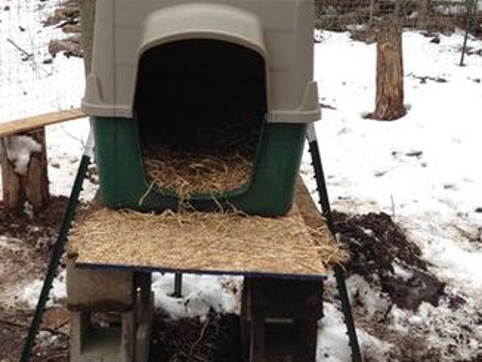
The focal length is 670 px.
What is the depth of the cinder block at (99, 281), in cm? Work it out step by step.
Edges: (65, 284), (134, 284)
True size ≈ 23.8 cm
Size in pixels = 134 - 65 = 69 px
Depth = focal length * true size / size in pixels = 670 * 23.8 / 69 = 231.1 cm
